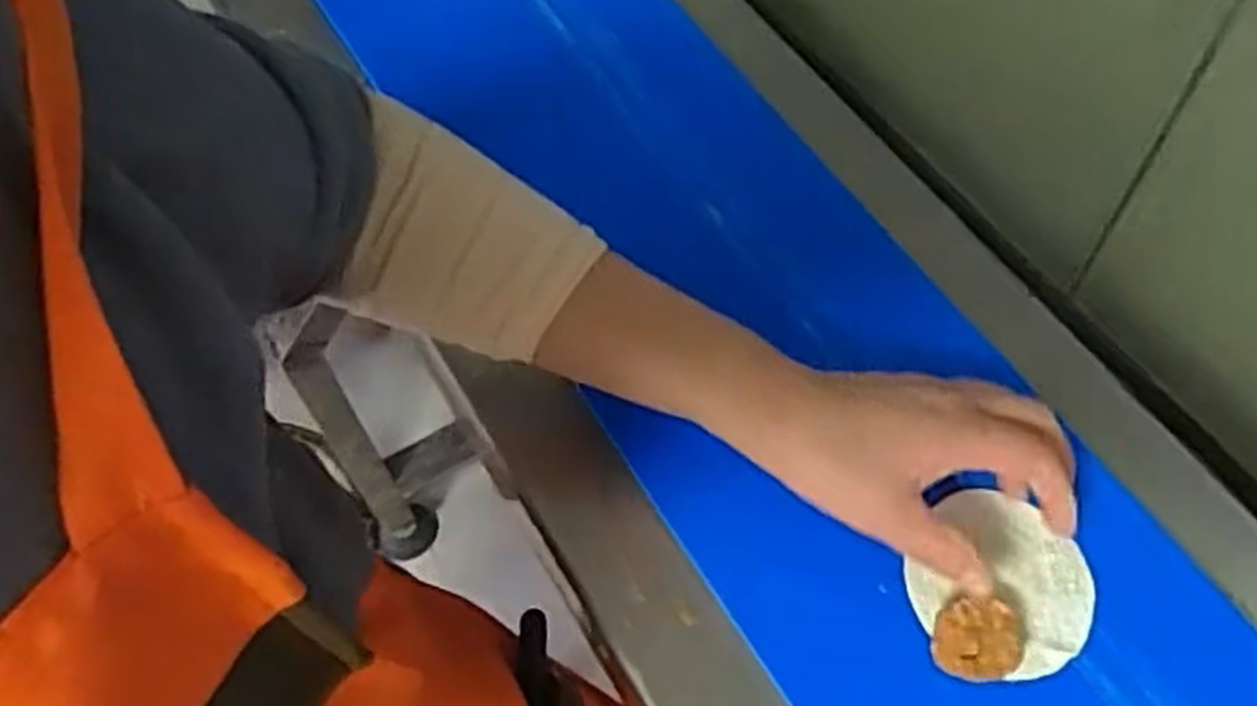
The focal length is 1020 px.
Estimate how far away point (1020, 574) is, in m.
0.456
